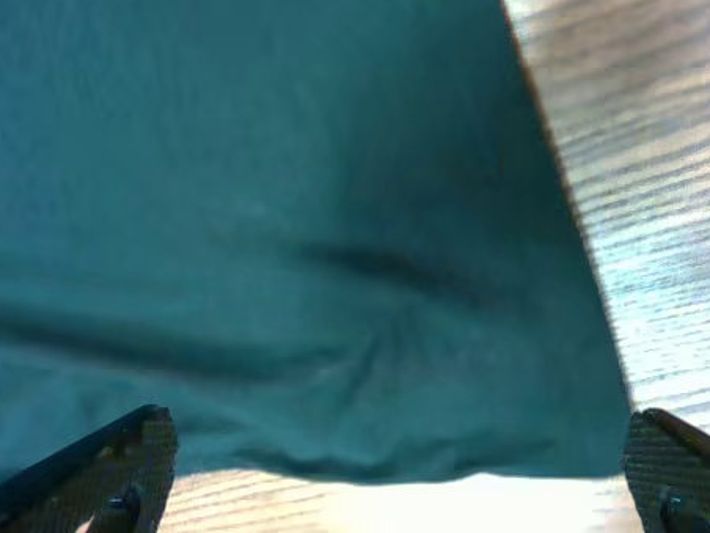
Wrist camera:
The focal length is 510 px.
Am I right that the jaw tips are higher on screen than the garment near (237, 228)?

no

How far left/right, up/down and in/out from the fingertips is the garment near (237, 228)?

5.6 centimetres left, then 0.4 centimetres up, then 9.1 centimetres forward

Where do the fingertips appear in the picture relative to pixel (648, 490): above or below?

above

